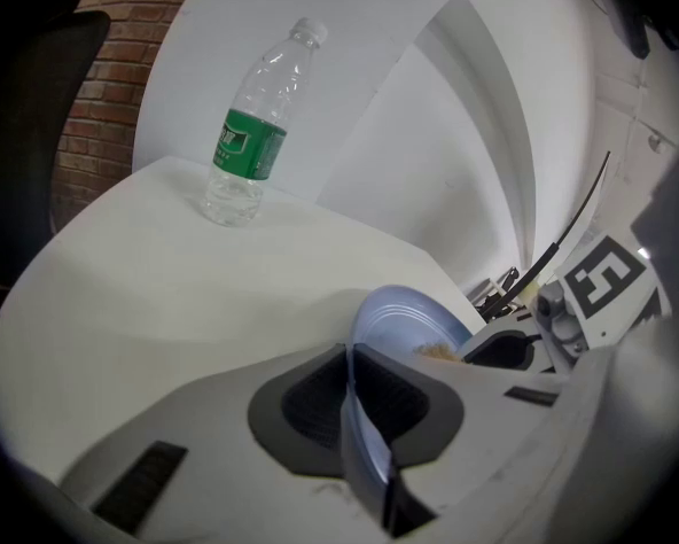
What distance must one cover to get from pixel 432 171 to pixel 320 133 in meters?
0.595

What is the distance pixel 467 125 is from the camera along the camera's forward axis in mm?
492

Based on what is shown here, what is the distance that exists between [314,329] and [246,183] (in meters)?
0.157

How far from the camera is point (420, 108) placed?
419mm

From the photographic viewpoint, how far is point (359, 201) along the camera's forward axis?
63.6cm

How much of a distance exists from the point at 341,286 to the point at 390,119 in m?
0.584

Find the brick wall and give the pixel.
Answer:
(102,109)

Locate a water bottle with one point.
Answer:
(251,144)

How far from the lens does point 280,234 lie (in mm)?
219

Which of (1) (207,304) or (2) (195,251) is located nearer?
(1) (207,304)

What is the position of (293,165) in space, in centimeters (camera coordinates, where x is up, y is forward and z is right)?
(21.1, 30.1, -9.2)

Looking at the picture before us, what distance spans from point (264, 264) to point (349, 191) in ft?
1.713

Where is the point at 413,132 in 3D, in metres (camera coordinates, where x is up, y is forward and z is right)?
(0.497, 0.483, 0.270)

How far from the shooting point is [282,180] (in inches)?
12.44

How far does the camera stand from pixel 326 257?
0.790ft

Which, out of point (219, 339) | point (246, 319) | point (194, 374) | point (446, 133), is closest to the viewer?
point (194, 374)

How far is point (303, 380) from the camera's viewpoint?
65 mm

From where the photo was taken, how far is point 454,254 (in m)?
1.185

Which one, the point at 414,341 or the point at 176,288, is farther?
the point at 414,341
